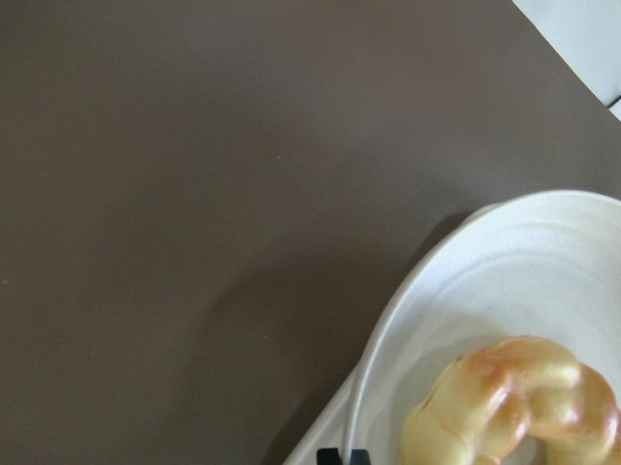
what depth is pixel (64, 63) at
Give it in centimetres. Tell me briefly.
=> Roughly 20.6 cm.
From where this photo was taken, how far away is pixel (113, 332)? Give it in centimetres. Tell me briefly.
=> Looks like 19.5 cm.
Not the pixel distance, the real one: how far is pixel (597, 173) from pixel (113, 332)? Give it in centimetres. Tell me briefly.
=> Roughly 31.3 cm in a straight line.
please estimate depth for pixel (248, 254)
Give it in centimetres. Tell me briefly.
=> About 22.0 cm.
pixel (254, 71) further from lens than pixel (557, 392)
Write 1 for yes and 0 for no.
=> 1
Find the distance between pixel (597, 173) and the camera. Give it in centimetres. Tell me briefly.
=> 30.6 cm, roughly.
Is pixel (294, 189) nearer than 32 cm to the camera or not? Write 1 for yes and 0 for no.
=> 1
